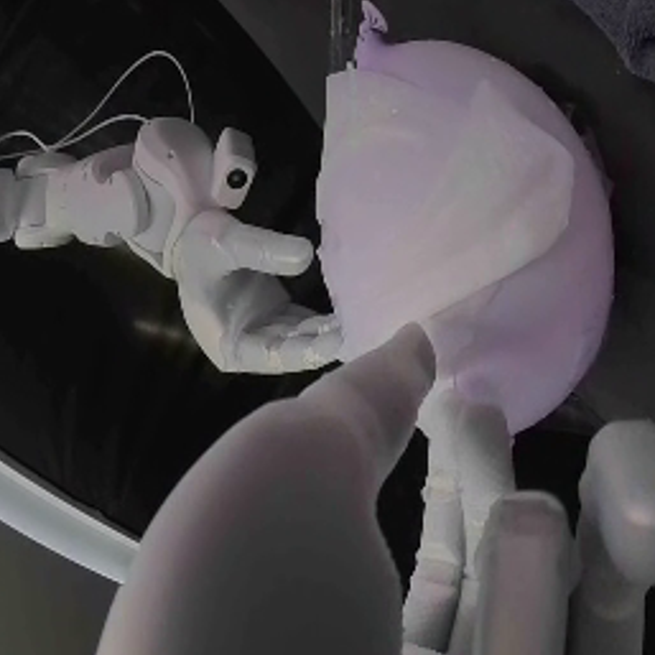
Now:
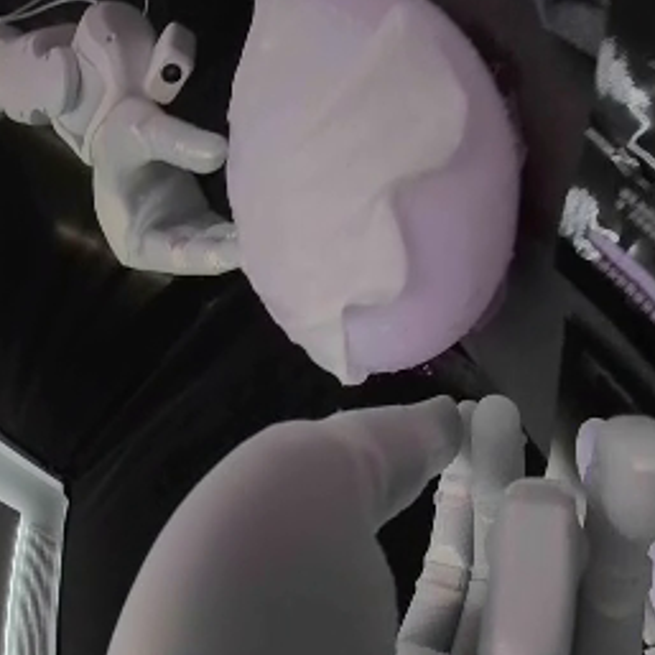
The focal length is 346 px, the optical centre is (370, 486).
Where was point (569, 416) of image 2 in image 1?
out of view
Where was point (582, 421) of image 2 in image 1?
out of view
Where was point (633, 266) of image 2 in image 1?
out of view
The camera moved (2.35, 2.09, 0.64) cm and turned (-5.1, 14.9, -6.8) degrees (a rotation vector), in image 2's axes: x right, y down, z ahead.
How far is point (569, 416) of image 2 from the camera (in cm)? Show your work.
Same point in image 1: out of view, so can't triangulate
Estimated depth: about 23.6 cm
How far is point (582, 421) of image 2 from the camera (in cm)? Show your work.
Same point in image 1: out of view, so can't triangulate
Estimated depth: about 22.4 cm
